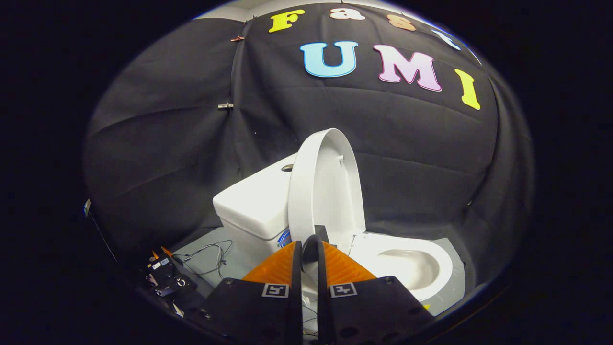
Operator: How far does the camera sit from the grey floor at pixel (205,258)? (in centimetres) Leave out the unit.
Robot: 65.7
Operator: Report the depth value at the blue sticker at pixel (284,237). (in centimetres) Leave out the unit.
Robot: 18.6
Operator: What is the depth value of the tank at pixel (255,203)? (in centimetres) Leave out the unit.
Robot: 18.1
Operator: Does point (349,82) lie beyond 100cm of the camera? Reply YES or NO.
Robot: NO
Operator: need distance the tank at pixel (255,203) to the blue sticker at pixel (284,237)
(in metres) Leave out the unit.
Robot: 0.061
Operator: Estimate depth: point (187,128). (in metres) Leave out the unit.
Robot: 0.628
